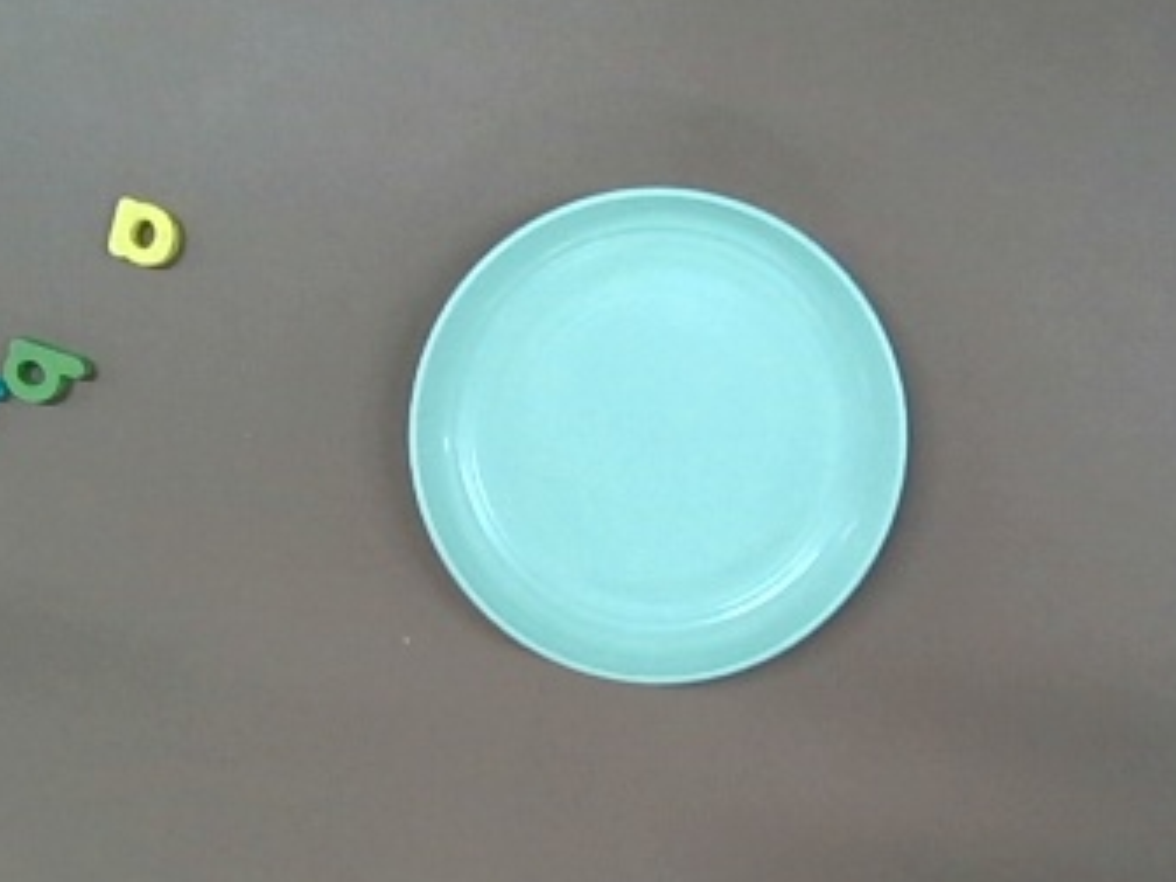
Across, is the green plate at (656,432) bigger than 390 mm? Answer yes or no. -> No.
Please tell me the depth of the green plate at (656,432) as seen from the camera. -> 56.1 cm.
